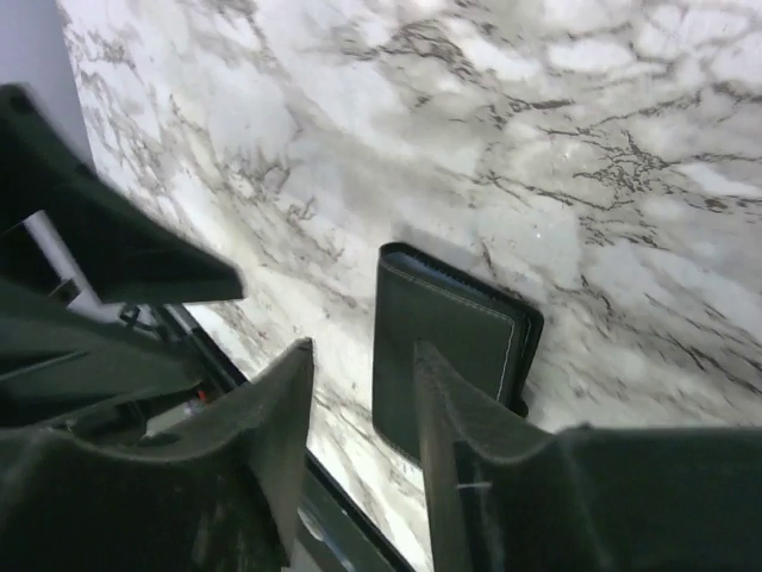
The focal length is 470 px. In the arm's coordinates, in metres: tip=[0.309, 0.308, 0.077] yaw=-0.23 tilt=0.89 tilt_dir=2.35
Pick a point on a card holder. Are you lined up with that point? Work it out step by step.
Card holder: at (485, 330)
Where the gripper would land if lowered vertically: (452, 306)
Error right in the picture ≈ 0.014 m
Error up in the picture ≈ -0.006 m
Picture right, in the arm's axes = (cos(yaw), sin(yaw)) = (cos(-0.23), sin(-0.23)) = (0.974, -0.228)
Picture up, in the arm's axes = (-sin(yaw), cos(yaw)) = (0.228, 0.974)
Move = error right · picture right + error up · picture up = 0.014 · (0.974, -0.228) + (-0.006) · (0.228, 0.974) = (0.012, -0.009) m
New position = tip + move = (0.309, 0.308) + (0.012, -0.009) = (0.321, 0.299) m
Length of the move = √(0.012² + (-0.009)²) = 0.015 m
Lined up (within 0.02 m)? 0.015 < 0.02, so yes
